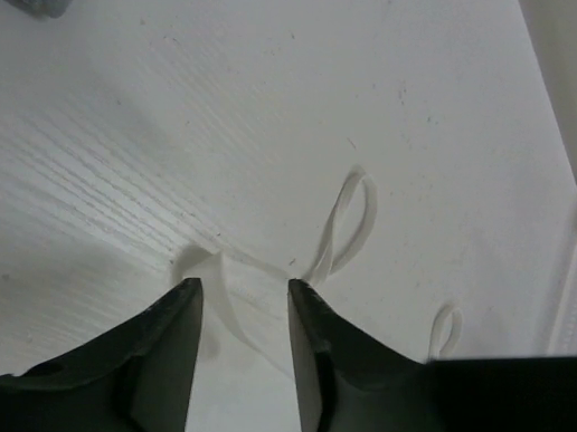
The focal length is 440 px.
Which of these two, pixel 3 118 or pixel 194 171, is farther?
pixel 194 171

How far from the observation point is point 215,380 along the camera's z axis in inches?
8.54

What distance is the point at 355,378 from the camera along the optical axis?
2.51 inches

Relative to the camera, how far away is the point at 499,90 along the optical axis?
0.439 m

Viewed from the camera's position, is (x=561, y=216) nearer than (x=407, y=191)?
No

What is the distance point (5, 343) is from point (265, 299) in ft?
0.418

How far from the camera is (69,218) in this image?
16.2cm

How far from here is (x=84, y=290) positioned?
0.550 ft

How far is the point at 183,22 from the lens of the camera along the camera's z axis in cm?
19.2

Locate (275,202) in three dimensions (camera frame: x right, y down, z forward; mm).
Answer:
(-7, -7, 239)

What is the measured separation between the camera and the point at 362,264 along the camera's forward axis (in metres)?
0.300

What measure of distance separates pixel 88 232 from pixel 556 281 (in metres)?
0.659

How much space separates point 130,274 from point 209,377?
0.072 m

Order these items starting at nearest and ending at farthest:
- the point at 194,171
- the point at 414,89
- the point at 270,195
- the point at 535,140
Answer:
the point at 194,171 → the point at 270,195 → the point at 414,89 → the point at 535,140

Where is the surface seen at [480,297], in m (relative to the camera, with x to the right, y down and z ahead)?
(0.193, 0.083, 0.448)

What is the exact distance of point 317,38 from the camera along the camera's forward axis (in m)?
0.252

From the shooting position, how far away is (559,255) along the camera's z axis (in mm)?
631

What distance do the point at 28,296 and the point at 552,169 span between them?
610mm

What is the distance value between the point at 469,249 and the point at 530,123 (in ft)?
0.618

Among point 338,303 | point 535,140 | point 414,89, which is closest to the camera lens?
point 338,303

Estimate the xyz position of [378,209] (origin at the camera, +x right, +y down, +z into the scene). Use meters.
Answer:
(0.062, -0.004, 0.309)

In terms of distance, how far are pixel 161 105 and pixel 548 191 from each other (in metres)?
0.544

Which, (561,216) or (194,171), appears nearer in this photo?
(194,171)
